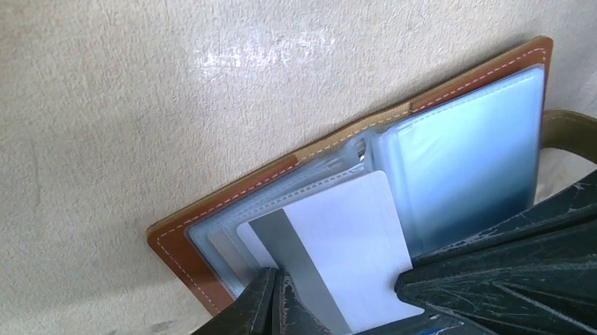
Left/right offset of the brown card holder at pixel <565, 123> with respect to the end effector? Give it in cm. Right: 12.8 cm.
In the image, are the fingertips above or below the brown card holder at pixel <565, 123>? Below.
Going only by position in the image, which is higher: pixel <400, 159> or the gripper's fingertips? Pixel <400, 159>.
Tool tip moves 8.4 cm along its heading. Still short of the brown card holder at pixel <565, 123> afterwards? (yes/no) No.
